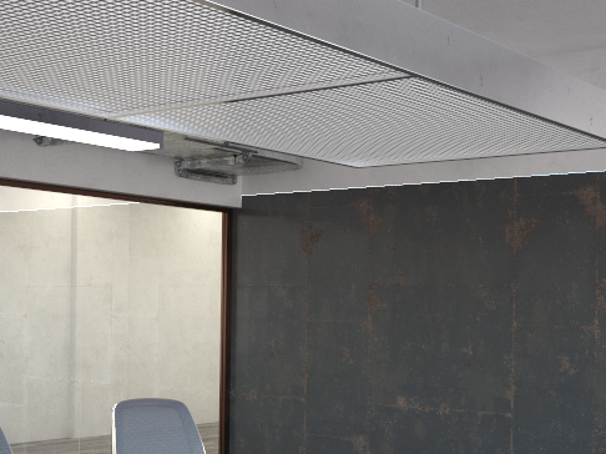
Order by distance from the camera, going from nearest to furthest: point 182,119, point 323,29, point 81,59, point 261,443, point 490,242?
point 323,29, point 81,59, point 182,119, point 490,242, point 261,443

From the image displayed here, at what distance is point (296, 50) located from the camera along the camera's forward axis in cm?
315

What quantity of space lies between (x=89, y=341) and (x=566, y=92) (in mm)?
4761

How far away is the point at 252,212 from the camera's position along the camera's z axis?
9.14 meters

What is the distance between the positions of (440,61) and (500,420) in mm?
4684

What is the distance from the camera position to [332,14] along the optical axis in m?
2.99

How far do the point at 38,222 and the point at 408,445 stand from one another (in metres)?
3.11

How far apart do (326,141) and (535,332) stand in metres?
3.31

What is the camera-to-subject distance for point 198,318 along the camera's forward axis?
893 centimetres

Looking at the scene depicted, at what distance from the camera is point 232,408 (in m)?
9.12

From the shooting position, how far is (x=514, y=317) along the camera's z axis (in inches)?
301

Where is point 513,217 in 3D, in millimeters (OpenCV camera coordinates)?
(1459, -62, 7707)

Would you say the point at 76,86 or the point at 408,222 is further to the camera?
the point at 408,222

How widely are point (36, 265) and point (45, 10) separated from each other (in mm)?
5074

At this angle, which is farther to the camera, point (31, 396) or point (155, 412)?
point (31, 396)

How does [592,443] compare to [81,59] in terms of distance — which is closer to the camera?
[81,59]

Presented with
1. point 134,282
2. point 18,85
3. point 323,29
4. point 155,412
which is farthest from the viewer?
point 134,282

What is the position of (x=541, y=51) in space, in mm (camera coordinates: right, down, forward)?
(1601, -1167, 7533)

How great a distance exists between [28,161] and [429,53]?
4.65 m

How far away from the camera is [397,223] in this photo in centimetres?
828

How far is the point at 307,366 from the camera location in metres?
8.69

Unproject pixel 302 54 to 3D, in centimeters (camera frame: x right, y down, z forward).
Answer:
(0, -49, 320)

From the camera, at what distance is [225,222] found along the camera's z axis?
363 inches
